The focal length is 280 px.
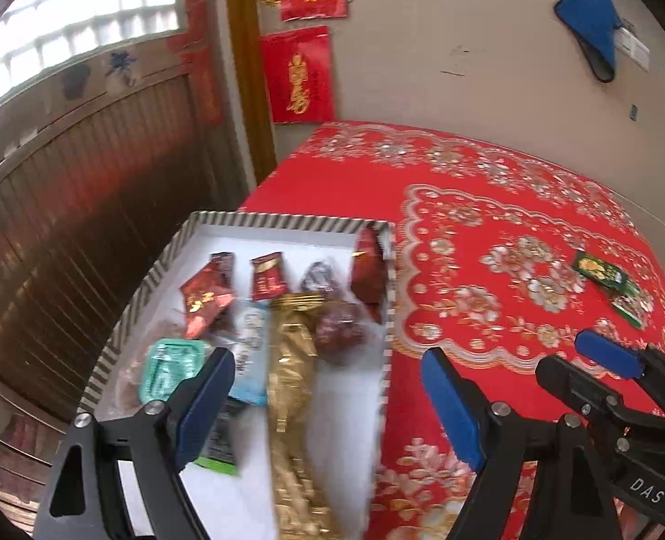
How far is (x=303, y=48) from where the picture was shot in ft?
1.682

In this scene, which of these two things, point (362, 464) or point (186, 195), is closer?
point (362, 464)

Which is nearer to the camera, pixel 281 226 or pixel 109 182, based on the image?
pixel 281 226

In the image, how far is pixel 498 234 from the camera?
315 millimetres

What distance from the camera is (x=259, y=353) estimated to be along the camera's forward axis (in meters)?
0.183

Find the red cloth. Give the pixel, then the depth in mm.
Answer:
(488,251), 292 mm

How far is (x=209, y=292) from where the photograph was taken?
0.689ft

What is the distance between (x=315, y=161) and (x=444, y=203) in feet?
0.754

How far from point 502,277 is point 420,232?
11.0 centimetres

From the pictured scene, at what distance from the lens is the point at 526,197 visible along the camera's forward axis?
1.266ft

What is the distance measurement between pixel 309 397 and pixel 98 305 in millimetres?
413

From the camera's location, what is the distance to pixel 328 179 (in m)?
0.406

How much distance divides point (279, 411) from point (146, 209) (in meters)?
0.457

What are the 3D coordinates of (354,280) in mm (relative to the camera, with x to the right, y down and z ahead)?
(17, 8, 210)

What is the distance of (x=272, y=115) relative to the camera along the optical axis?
0.661 metres

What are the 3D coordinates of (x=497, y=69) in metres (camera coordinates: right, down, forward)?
(0.380, -0.463, 0.431)

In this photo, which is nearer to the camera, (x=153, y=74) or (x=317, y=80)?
(x=153, y=74)

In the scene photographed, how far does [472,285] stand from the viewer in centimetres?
25.8
